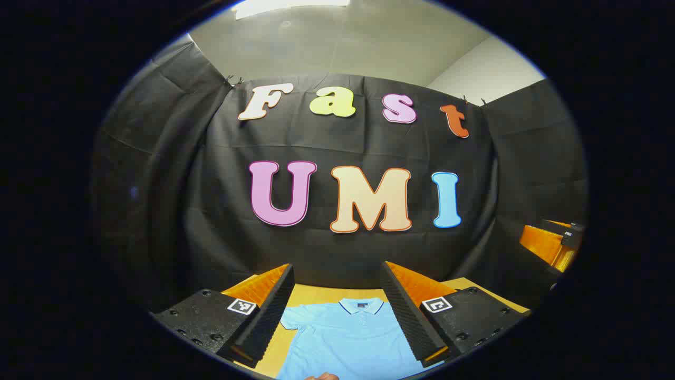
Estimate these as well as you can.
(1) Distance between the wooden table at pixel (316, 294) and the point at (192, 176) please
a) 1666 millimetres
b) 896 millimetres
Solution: b
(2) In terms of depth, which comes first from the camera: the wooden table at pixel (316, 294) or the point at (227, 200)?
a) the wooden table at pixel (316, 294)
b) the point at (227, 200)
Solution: a
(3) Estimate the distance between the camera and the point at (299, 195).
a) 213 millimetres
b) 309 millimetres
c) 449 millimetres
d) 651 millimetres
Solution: d
